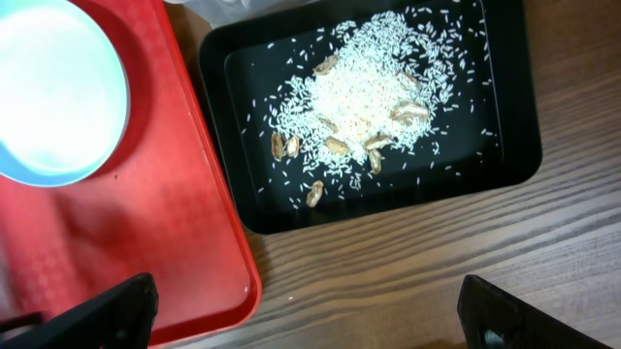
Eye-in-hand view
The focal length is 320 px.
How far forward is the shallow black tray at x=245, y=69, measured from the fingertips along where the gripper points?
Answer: Around 248 mm forward.
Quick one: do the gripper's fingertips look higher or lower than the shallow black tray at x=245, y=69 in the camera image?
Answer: In the camera image, the gripper's fingertips appear lower than the shallow black tray at x=245, y=69.
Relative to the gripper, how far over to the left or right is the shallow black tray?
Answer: Probably 62 mm left.
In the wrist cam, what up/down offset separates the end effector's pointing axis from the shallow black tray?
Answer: Should be 37 mm up.
